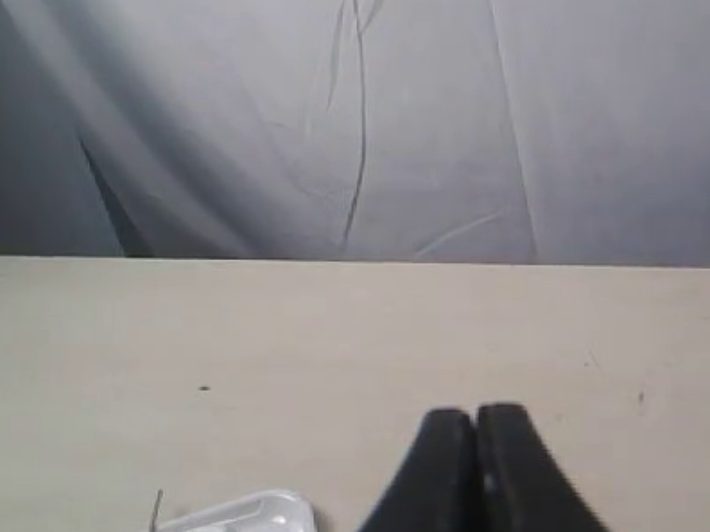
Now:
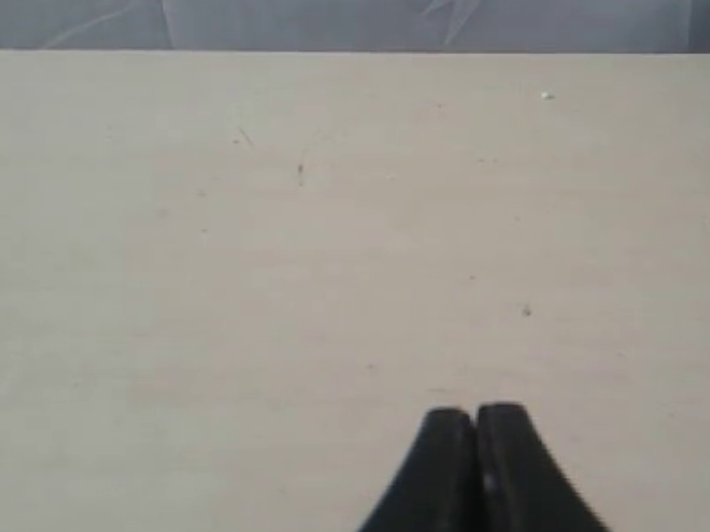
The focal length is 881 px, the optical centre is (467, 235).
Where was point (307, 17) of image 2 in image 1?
[652, 219]
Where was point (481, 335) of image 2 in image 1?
out of view
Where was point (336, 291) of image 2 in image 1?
out of view
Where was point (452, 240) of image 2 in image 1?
out of view
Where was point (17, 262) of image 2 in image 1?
hidden
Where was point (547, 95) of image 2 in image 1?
out of view
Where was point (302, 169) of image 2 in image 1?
[642, 397]
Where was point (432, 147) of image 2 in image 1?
out of view
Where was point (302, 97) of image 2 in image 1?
[644, 317]
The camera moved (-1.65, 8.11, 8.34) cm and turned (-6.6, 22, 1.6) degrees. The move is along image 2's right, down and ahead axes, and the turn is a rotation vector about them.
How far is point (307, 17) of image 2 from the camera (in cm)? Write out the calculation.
Same point in image 1: (652, 219)
Lens distortion: small
Without the rotation = (652, 219) rotated by (6.6, -22, -1.6) degrees = (307, 116)
Shift in y = 116 − 17 = 99 px
Pixels from centre = 116 − 235 = -119 px
Depth = (focal length × move down − pixels from centre × move ahead) ÷ shift = (881 × 8.11 − (-119) × 8.34) ÷ 99 = (7144.91 − (-992.46)) ÷ 99 = 8137.37 ÷ 99 = 82.2 cm
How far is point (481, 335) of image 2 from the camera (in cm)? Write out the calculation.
Same point in image 1: out of view, so can't triangulate
Depth ≈ 41.2 cm
